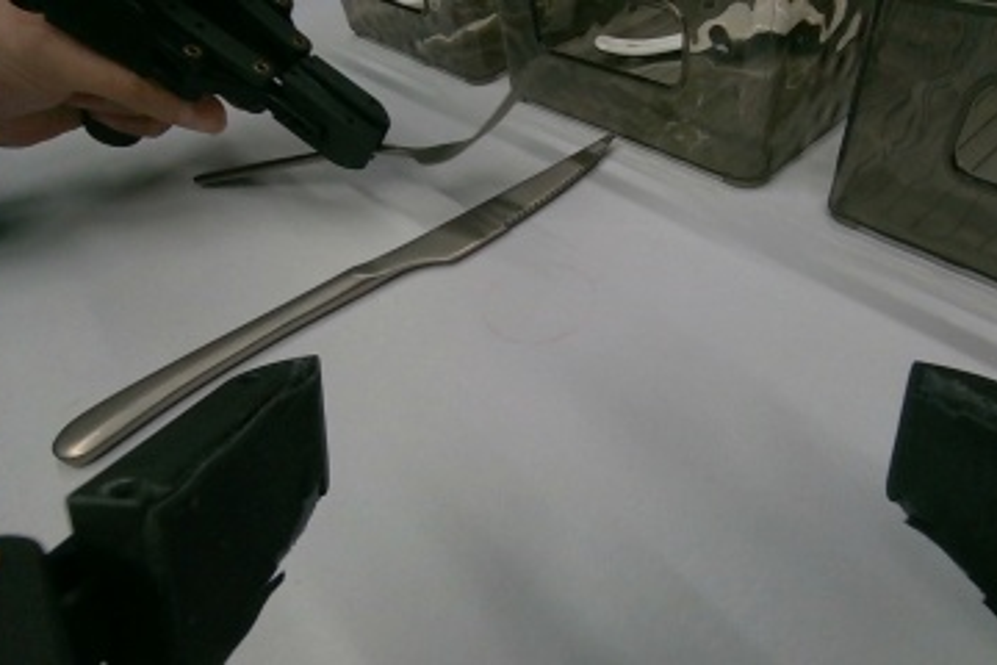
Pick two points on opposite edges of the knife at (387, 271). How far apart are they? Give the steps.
True size ~ 22.2 cm
Endpoints: (57, 453), (605, 151)
Size in pixels = sqrt((605 - 57)**2 + (453 - 151)**2) = 626 px
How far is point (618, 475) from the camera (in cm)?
15.9
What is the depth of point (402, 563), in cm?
15.0
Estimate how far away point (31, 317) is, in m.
0.241
